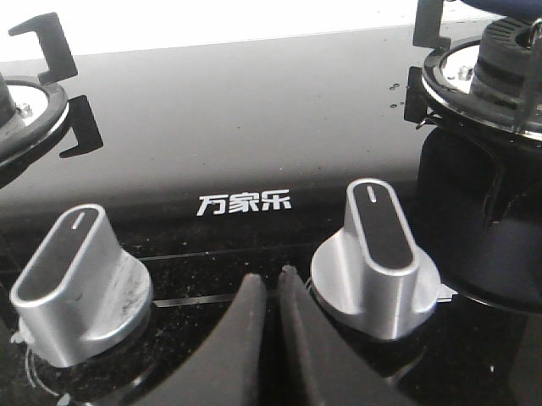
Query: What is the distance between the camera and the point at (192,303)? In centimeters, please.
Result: 16.6 cm
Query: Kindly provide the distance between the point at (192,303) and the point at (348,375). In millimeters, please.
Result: 108 mm
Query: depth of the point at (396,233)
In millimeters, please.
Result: 127 mm
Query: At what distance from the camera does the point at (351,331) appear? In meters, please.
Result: 0.135 m
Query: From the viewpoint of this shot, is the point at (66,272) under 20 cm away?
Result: yes
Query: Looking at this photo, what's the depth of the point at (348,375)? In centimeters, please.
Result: 6.9 cm
